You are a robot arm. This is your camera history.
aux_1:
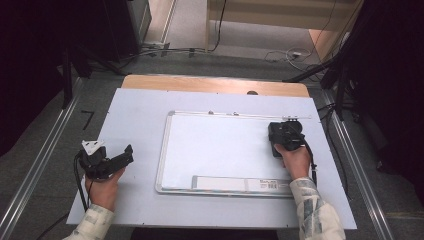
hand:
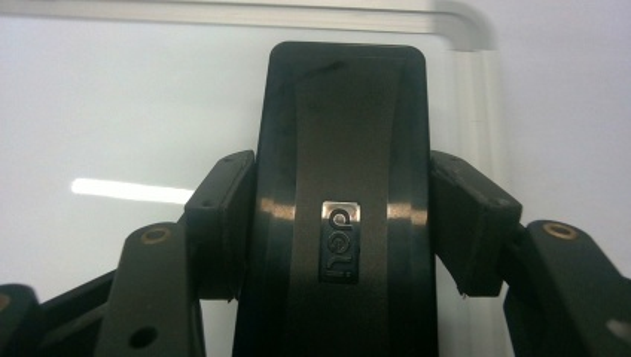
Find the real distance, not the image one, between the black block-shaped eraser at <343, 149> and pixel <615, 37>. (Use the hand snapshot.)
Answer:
15.4 cm.
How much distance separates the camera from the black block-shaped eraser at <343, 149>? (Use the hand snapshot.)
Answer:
8.9 cm.
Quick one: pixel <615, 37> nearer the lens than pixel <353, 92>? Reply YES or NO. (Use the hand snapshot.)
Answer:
NO.
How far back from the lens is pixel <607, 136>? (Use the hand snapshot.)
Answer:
13.3 cm.
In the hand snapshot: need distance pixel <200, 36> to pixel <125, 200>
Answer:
7.8 cm.
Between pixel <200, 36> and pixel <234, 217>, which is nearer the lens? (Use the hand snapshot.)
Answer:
Pixel <234, 217>.
